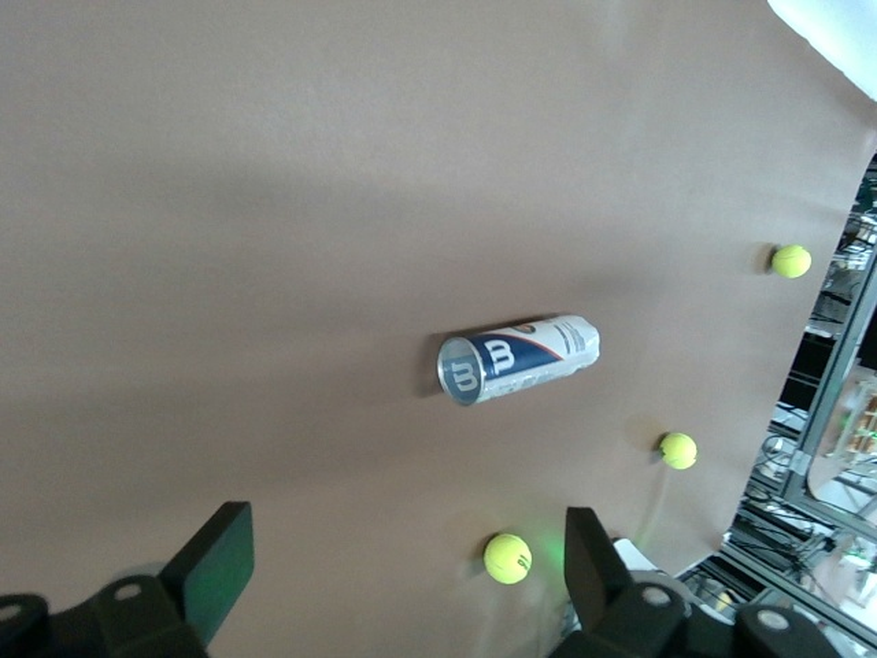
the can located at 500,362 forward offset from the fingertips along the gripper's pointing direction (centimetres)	39.6
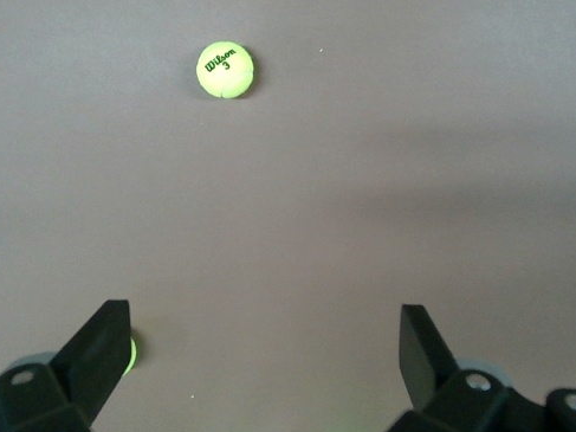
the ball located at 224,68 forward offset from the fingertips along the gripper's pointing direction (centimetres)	38.4
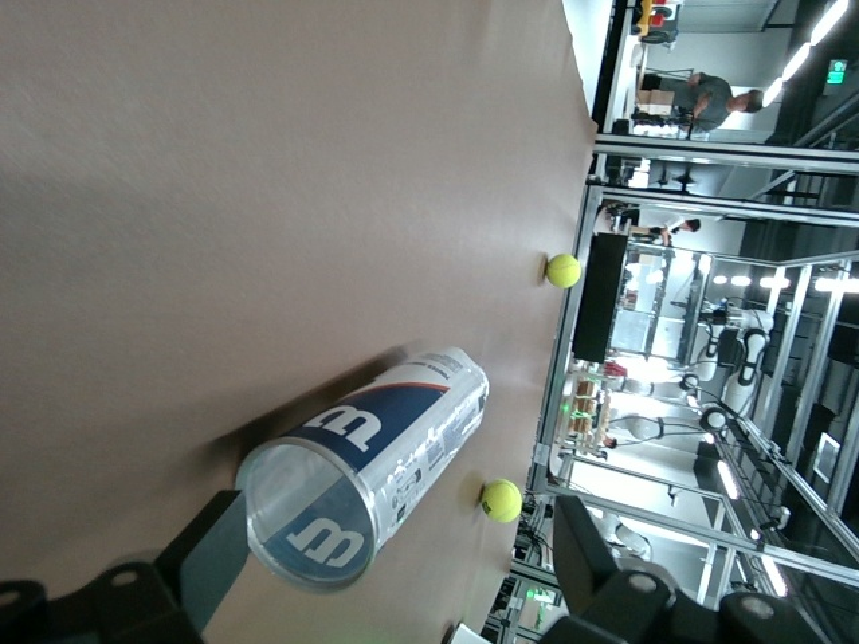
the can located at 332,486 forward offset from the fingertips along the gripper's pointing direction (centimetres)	8.6
